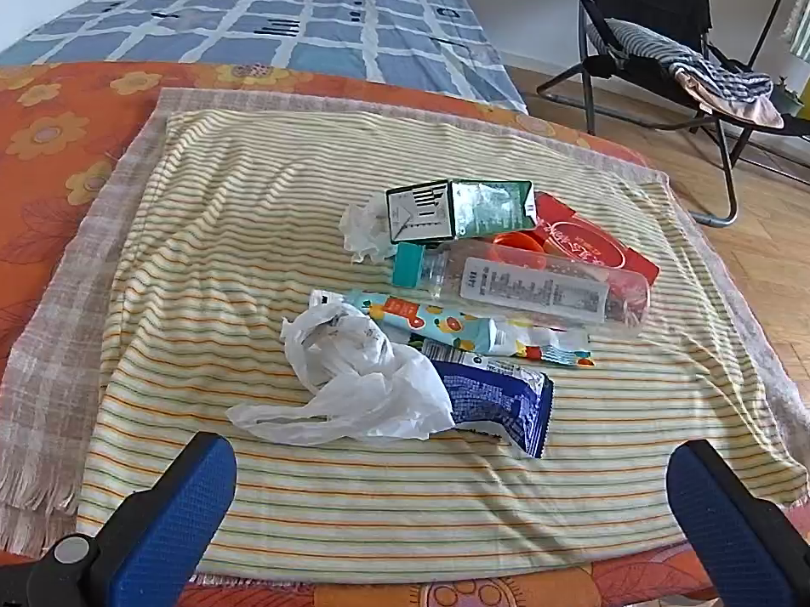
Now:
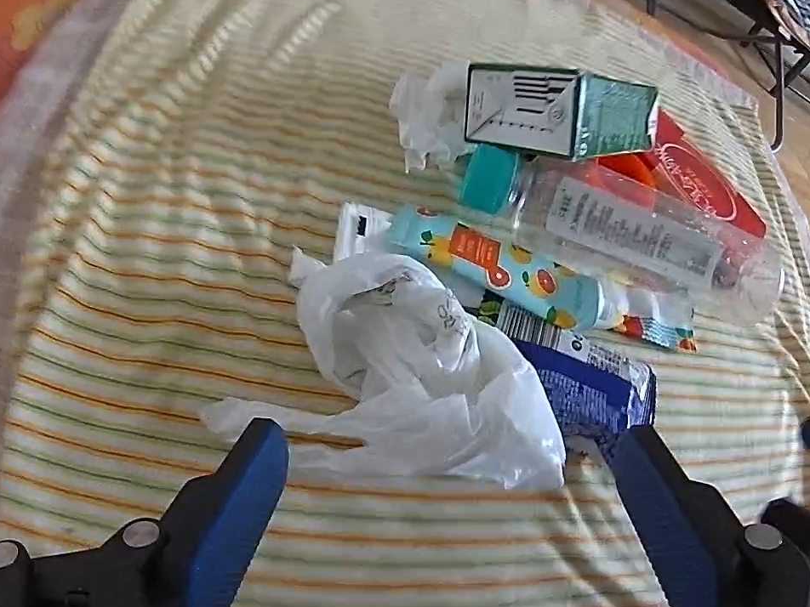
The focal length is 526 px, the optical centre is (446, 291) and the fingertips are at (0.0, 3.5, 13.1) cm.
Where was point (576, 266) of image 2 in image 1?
[480, 314]
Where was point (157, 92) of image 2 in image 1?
[183, 231]
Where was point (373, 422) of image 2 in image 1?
[326, 397]
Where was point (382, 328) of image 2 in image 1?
[334, 348]
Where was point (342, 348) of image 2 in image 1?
[314, 368]
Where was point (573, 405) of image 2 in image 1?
[475, 395]
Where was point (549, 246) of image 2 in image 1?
[461, 306]
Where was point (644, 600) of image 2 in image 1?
[567, 544]
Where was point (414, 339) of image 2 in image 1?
[351, 348]
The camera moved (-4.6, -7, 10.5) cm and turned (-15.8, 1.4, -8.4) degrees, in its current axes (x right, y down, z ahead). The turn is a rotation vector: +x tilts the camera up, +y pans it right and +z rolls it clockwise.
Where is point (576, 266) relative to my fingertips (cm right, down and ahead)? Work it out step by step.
Match in image 1: (480, 314)
Lens distortion: small
Corrected for the turn = (480, 314) rotated by (15.8, -1.4, 8.4) degrees = (475, 171)
Shift in x = 475 - 576 = -101 px
Pixels from centre = 475 - 446 = 29 px
Depth = (focal length × move right - pixels from centre × move ahead) / shift = (526 × (-4.6) - 29 × 10.5) / (-101) = (-2419.6 - 304.5) / (-101) = -2724.1 / (-101) = 27.0 cm
Right of the camera ≈ 6.8 cm
Down from the camera ≈ -1.3 cm
From the fingertips = (right, down, depth) - fingertips = (6.8, -1.3, 27.0) - (0.0, 3.5, 13.1) = (6.8, -4.8, 13.9) cm
Between the fingers? no
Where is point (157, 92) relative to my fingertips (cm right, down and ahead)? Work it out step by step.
Match in image 1: (183, 231)
Lens distortion: too large to triangulate
Estimated depth ≈ 22.7 cm
Right of the camera ≈ -14.8 cm
Down from the camera ≈ -10.2 cm
From the fingertips = (right, down, depth) - fingertips = (-14.8, -10.2, 22.7) - (0.0, 3.5, 13.1) = (-14.8, -13.7, 9.6) cm
Between the fingers? no
